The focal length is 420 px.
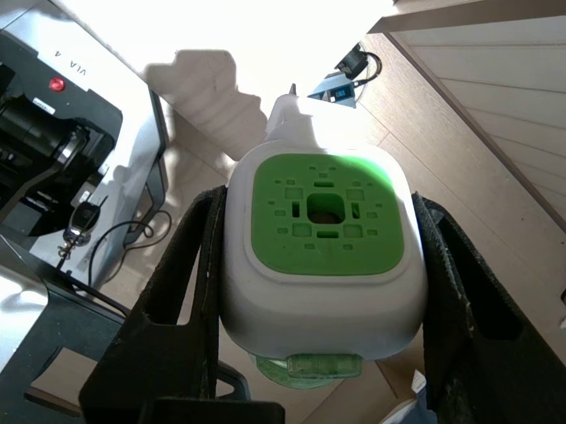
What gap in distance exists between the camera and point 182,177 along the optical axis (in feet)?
3.748

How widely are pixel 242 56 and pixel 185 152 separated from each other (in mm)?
785

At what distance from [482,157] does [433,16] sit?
1124 millimetres

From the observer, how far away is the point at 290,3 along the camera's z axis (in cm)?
37.4

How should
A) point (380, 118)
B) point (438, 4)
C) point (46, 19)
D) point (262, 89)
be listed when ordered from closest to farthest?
point (438, 4)
point (262, 89)
point (46, 19)
point (380, 118)

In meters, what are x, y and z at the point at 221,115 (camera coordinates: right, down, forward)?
(-0.057, -0.090, 0.389)

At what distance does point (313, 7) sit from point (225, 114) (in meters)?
0.125

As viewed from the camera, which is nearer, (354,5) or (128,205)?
(354,5)

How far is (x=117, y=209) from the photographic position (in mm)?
866

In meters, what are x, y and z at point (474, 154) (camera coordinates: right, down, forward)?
(0.600, -0.181, 1.303)

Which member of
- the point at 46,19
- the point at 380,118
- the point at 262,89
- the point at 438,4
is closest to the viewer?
the point at 438,4

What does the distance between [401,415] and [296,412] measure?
493 mm

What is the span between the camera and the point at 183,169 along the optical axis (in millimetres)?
1138

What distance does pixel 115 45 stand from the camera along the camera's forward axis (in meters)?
0.356

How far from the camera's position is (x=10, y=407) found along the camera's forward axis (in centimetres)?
36.8

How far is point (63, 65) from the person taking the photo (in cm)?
80.6

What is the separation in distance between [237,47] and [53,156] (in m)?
0.671

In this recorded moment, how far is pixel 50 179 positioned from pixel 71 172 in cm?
6.8

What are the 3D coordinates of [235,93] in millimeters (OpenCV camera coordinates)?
(-43, -109, 386)

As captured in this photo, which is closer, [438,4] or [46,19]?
[438,4]

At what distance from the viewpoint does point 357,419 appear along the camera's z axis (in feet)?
4.630

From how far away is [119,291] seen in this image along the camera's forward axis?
123.4cm
